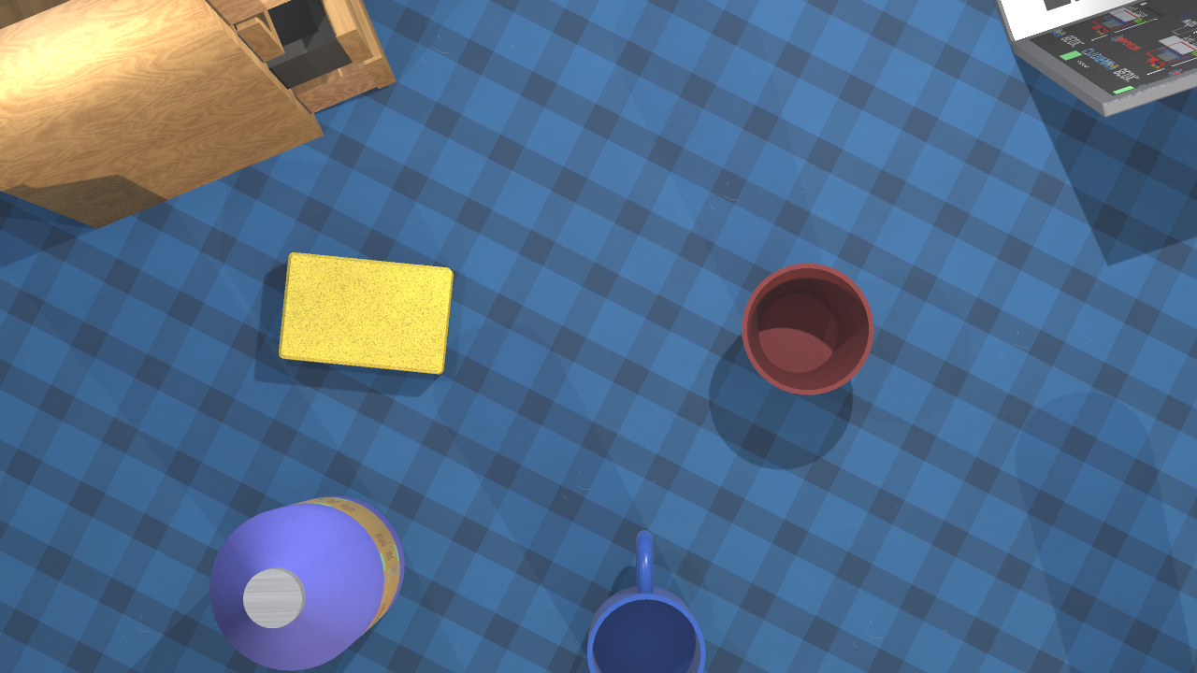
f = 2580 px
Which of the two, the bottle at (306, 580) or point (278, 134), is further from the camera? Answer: point (278, 134)
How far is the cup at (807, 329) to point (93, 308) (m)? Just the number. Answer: 0.45
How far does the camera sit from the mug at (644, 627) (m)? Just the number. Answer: 1.62
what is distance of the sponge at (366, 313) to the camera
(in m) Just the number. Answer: 1.60
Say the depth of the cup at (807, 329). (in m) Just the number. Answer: 1.62
